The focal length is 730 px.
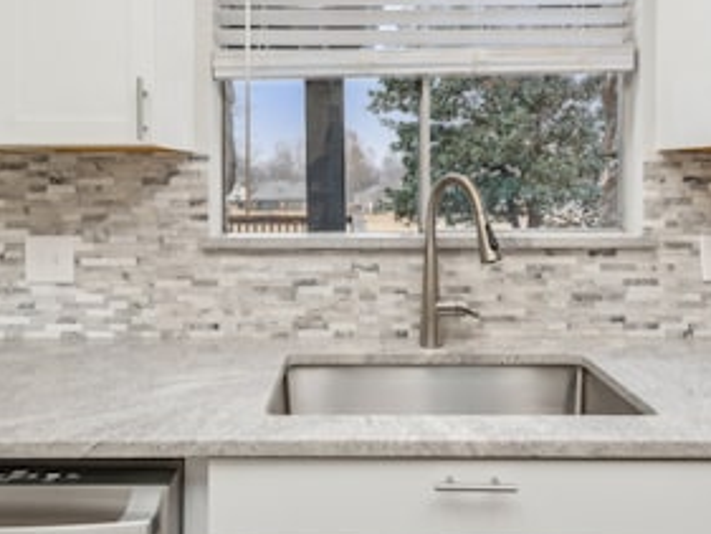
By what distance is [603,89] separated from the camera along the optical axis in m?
2.01

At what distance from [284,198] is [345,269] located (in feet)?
0.92

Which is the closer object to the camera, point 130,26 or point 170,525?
point 170,525

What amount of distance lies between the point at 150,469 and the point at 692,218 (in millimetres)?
1475

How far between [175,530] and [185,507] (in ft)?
0.13

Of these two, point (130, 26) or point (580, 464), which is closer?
point (580, 464)

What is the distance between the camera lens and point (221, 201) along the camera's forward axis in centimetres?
202

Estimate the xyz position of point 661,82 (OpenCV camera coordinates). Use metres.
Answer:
(0.80, -0.49, 1.85)

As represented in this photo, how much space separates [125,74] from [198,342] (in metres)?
0.72

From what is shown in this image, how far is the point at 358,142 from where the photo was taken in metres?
2.04

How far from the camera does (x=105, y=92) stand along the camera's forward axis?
1.56 meters

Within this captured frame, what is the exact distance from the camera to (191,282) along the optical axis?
1955 millimetres

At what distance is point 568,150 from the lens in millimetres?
2033

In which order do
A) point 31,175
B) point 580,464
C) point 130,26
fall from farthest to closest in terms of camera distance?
1. point 31,175
2. point 130,26
3. point 580,464

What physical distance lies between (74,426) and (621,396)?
42.5 inches

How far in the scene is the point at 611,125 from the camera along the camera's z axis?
2.02m

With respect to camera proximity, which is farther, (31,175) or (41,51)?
(31,175)

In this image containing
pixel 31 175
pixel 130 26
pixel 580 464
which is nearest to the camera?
pixel 580 464

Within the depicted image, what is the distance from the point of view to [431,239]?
5.94 ft

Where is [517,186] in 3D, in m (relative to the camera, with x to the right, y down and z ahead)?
(0.45, -0.24, 2.03)

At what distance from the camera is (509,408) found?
1860 mm

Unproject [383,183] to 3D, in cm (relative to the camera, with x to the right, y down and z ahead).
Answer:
(8, -24, 205)

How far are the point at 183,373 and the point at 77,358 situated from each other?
0.32 meters
